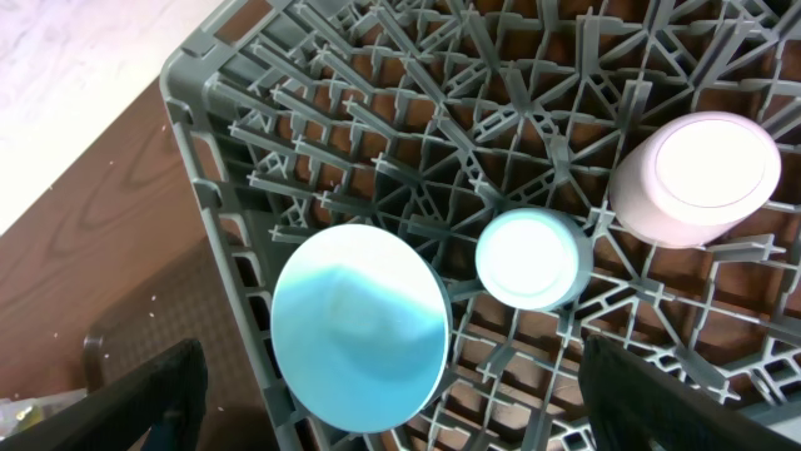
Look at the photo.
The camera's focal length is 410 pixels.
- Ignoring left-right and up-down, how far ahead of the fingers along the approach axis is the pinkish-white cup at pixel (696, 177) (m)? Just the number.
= 0.119
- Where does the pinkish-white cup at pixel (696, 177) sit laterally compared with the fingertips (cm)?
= right: 14.7
